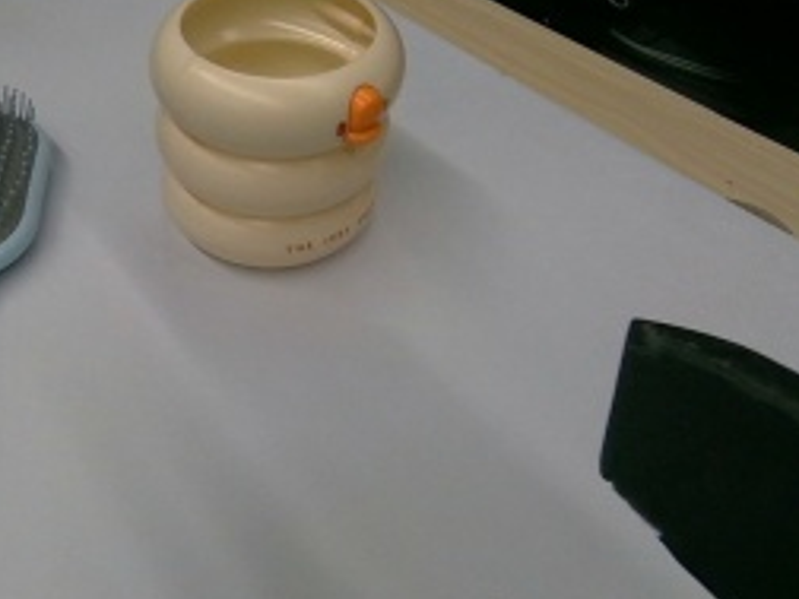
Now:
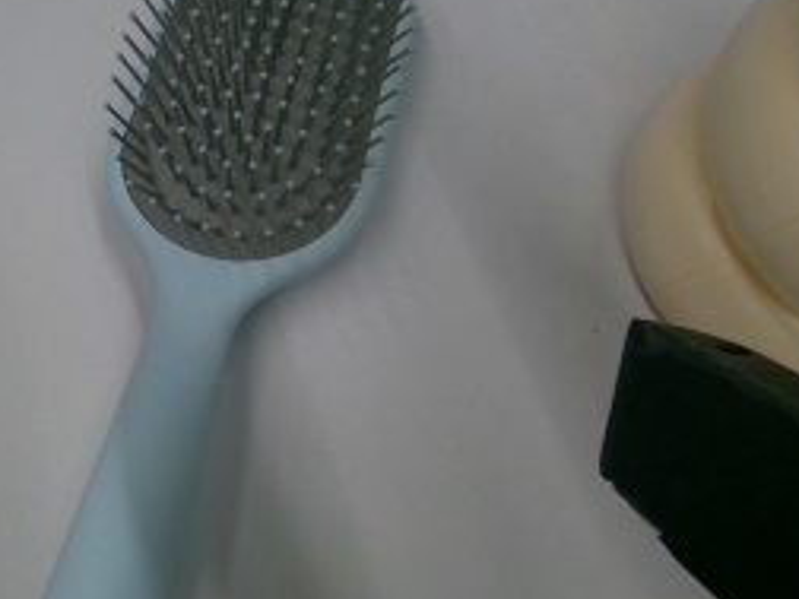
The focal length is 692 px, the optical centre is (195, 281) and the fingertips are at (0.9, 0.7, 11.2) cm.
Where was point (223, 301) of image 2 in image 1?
out of view
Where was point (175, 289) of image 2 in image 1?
out of view
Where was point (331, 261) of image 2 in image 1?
[18, 255]
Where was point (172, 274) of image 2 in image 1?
out of view
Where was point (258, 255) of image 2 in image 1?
out of view
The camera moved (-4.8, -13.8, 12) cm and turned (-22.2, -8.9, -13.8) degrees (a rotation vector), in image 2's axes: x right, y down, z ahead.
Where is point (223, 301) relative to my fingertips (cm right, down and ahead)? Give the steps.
In image 1: out of view, so can't triangulate
Depth by eye ≈ 16.6 cm
Right of the camera = (x - centre x) × depth / focal length = (223 - 195) × 16.6 / 692 = 0.7 cm
Down from the camera = (y - centre y) × depth / focal length = (301 - 281) × 16.6 / 692 = 0.5 cm
From the fingertips = (right, down, depth) - fingertips = (0.7, 0.5, 16.6) - (0.9, 0.7, 11.2) = (-0.2, -0.2, 5.4) cm
Between the fingers? no
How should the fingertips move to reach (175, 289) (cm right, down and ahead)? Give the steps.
In image 1: out of view, so can't triangulate
Depth by eye ≈ 16.7 cm
Right of the camera = (x - centre x) × depth / focal length = (175 - 195) × 16.7 / 692 = -0.5 cm
Down from the camera = (y - centre y) × depth / focal length = (289 - 281) × 16.7 / 692 = 0.2 cm
From the fingertips = (right, down, depth) - fingertips = (-0.5, 0.2, 16.7) - (0.9, 0.7, 11.2) = (-1.4, -0.5, 5.5) cm
Between the fingers? no
